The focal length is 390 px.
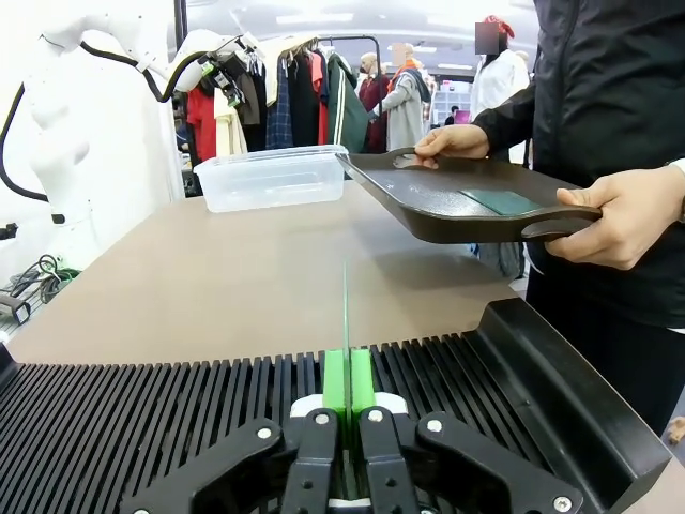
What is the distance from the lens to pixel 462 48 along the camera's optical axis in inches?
242.45

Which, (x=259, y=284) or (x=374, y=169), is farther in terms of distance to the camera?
(x=374, y=169)

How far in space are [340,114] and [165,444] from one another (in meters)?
1.785

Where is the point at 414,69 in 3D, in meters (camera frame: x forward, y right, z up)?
(3.028, 0.620, 1.710)

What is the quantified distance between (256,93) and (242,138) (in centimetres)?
24.7

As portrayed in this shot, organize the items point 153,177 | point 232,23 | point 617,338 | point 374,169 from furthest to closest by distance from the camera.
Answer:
1. point 232,23
2. point 153,177
3. point 374,169
4. point 617,338

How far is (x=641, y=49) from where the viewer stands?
0.952 ft

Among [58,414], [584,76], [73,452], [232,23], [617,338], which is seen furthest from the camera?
[232,23]

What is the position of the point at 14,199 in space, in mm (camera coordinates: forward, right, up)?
(1117, -1310, 263)

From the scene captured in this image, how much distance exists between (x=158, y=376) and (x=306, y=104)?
1.789 meters

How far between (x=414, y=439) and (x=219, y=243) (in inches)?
20.84

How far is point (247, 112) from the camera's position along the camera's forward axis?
1.816 metres

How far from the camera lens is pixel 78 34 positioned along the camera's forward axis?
2.231 feet

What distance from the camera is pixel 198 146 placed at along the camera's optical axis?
6.630 feet

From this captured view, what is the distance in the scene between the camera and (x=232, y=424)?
21.1 centimetres

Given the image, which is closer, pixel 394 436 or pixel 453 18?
pixel 394 436

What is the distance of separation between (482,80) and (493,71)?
0.350 ft

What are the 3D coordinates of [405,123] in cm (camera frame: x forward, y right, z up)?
(308.8, 52.1, 119.8)

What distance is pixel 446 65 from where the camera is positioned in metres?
7.197

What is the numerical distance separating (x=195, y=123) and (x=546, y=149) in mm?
1970

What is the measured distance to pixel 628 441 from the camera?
13.7cm

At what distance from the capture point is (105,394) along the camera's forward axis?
0.754ft

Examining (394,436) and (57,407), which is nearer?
(394,436)
